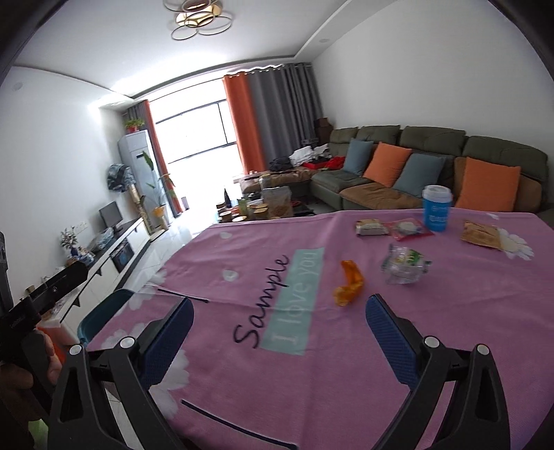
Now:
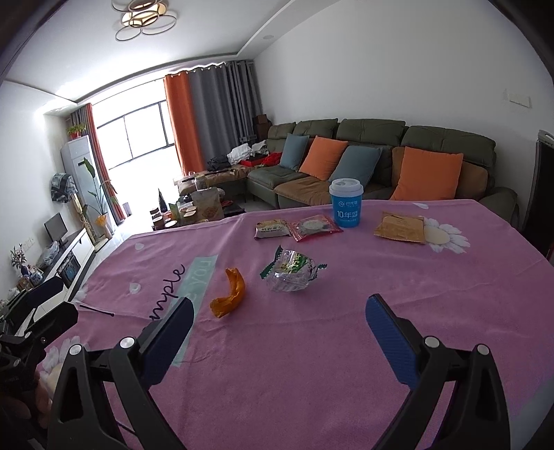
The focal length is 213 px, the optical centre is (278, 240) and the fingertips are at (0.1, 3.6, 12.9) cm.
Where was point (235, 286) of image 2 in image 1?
[353, 277]
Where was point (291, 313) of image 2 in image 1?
[408, 303]
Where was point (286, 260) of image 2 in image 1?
[401, 255]
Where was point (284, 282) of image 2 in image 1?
[395, 276]
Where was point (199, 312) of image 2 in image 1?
[317, 301]
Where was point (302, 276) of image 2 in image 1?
[414, 270]
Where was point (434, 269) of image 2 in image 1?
[511, 272]
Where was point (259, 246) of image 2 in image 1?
[363, 243]
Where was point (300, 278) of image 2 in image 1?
[410, 273]
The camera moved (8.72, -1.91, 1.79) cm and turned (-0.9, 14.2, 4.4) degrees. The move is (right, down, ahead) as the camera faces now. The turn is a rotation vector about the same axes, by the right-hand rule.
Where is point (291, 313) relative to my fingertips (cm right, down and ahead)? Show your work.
In image 1: (408, 303)
Lens distortion: too large to triangulate
Depth by eye: about 22.5 cm
Right of the camera: about 1.4 cm
Down from the camera: about 8.1 cm
Offset = (right, down, depth) - fingertips = (1.4, 8.1, 22.5) - (0.1, 3.6, 12.9) = (1.3, 4.5, 9.6) cm
Between the fingers? no
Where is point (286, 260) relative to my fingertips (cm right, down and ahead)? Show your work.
In image 1: (401, 255)
Lens distortion: too large to triangulate
Depth by eye: about 25.9 cm
Right of the camera = (x - centre x) * depth / focal length = (286 - 278) * 25.9 / 213 = 1.0 cm
Down from the camera = (y - centre y) * depth / focal length = (260 - 240) * 25.9 / 213 = 2.4 cm
Offset = (right, down, depth) - fingertips = (1.0, 2.4, 25.9) - (0.1, 3.6, 12.9) = (0.9, -1.2, 13.0) cm
Between the fingers? no
